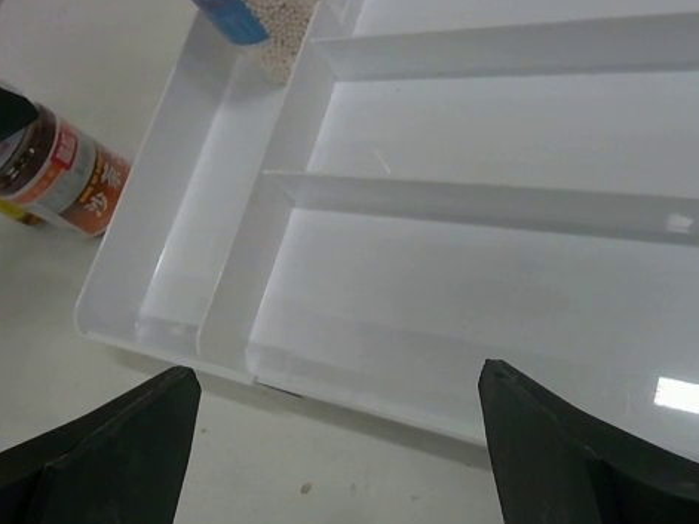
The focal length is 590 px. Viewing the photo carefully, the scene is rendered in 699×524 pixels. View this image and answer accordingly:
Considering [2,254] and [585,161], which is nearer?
[585,161]

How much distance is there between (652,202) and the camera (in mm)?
226

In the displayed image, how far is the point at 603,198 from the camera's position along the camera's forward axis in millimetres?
233

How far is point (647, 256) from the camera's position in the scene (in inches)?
9.14

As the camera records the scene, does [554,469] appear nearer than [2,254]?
Yes

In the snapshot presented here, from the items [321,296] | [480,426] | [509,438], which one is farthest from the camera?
[321,296]

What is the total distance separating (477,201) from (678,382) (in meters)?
0.113

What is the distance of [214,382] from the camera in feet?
1.020

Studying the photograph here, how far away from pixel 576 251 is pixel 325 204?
13.3 centimetres

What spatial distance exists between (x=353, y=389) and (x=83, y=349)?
0.199 metres

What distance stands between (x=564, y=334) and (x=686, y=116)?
0.107 metres

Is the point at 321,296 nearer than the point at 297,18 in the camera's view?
Yes

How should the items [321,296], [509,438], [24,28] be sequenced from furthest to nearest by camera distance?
[24,28], [321,296], [509,438]

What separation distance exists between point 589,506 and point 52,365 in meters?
0.378

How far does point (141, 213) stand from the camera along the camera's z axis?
349mm

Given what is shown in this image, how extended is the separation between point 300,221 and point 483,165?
10.1 centimetres

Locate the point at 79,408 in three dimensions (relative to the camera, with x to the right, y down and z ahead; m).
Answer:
(-0.165, 0.090, 0.352)

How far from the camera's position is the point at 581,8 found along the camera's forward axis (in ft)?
0.955

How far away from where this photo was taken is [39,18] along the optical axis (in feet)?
1.889

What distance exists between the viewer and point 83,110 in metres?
0.475

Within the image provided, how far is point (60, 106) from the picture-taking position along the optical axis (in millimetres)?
495

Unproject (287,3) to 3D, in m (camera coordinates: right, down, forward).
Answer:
(-0.034, -0.140, 0.326)

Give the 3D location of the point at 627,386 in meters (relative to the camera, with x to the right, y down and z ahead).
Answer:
(0.106, 0.047, 0.217)
